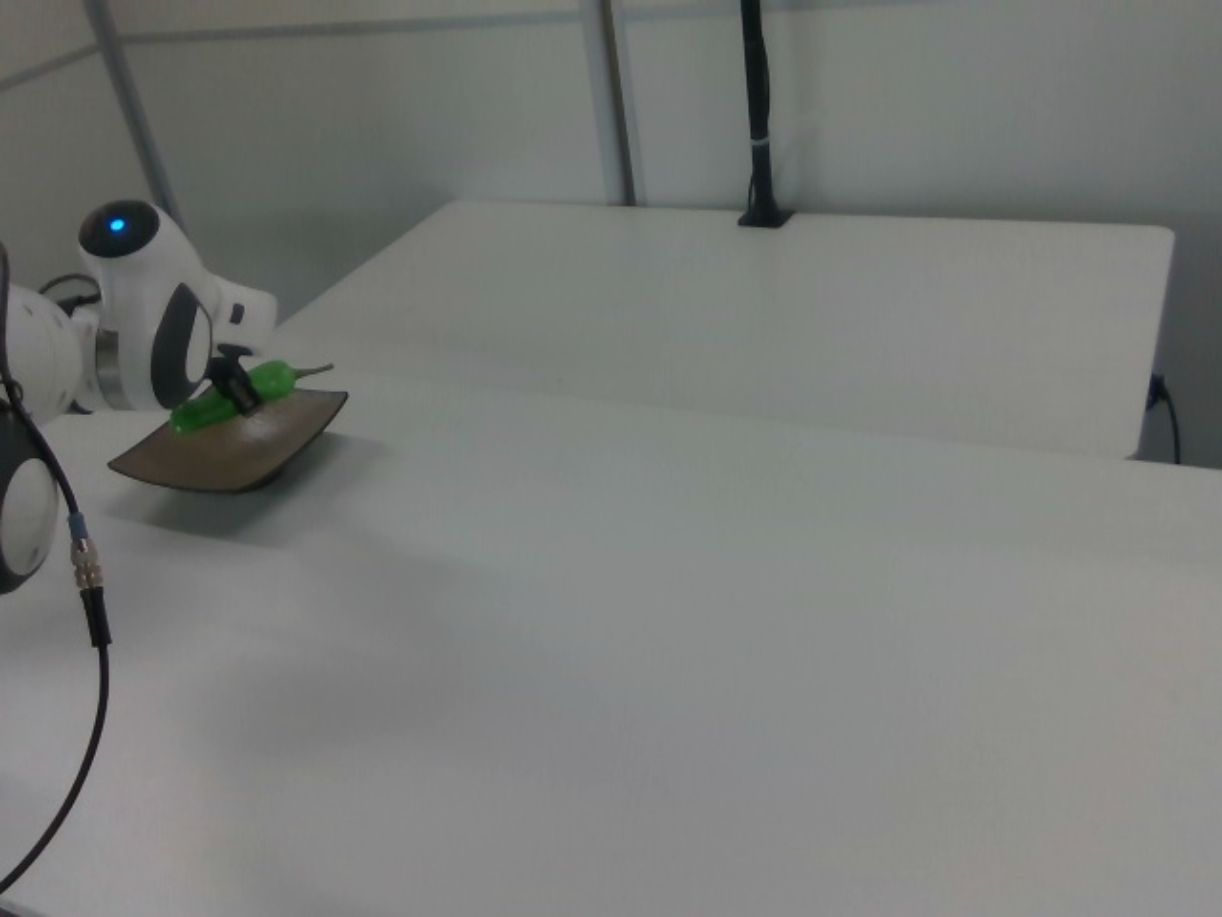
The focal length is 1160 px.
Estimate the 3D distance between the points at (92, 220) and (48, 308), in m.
0.25
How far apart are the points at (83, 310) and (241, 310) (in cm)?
15.9
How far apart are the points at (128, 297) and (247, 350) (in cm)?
15.6
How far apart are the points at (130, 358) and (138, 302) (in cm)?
4.9
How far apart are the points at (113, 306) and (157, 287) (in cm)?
4.0
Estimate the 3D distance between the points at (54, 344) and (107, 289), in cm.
22.8
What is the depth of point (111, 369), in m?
1.00
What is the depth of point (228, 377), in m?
1.22
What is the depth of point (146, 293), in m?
1.01
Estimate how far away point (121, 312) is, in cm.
100.4
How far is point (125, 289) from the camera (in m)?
1.00
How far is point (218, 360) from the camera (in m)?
1.19
